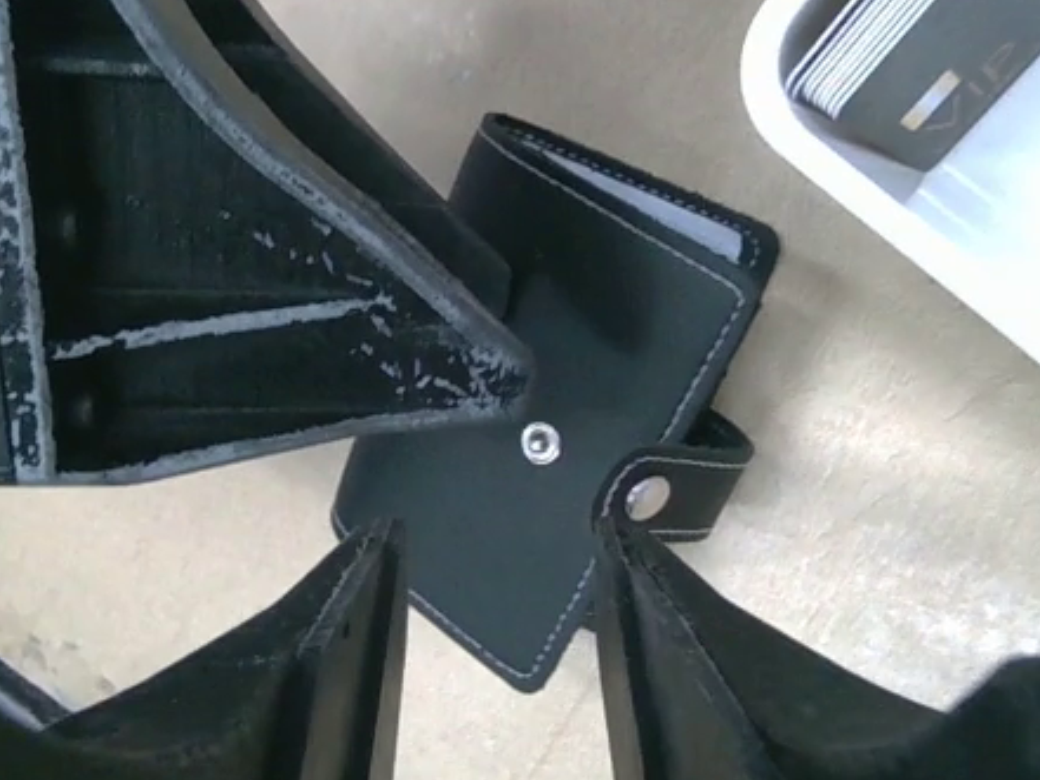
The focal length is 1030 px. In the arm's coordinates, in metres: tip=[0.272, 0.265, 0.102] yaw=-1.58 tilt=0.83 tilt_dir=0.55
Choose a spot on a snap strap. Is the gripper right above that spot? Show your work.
Snap strap: pixel (668, 486)
Going straight down, the gripper lands at: (639, 498)
Offset right in the picture ≈ 0.004 m
Offset up in the picture ≈ 0.002 m
Picture right, in the arm's axes = (cos(yaw), sin(yaw)) = (cos(-1.58), sin(-1.58)) = (-0.009, -1.000)
Picture up, in the arm's axes = (-sin(yaw), cos(yaw)) = (1.000, -0.009)
Move = offset right · picture right + offset up · picture up = 0.004 · (-0.009, -1.000) + 0.002 · (1.000, -0.009) = (0.002, -0.004) m
New position = tip + move = (0.272, 0.265) + (0.002, -0.004) = (0.274, 0.261) m
Distance to move = √(0.002² + (-0.004)²) = 0.004 m
Lined up (within 0.02 m)? 0.004 < 0.02, so yes
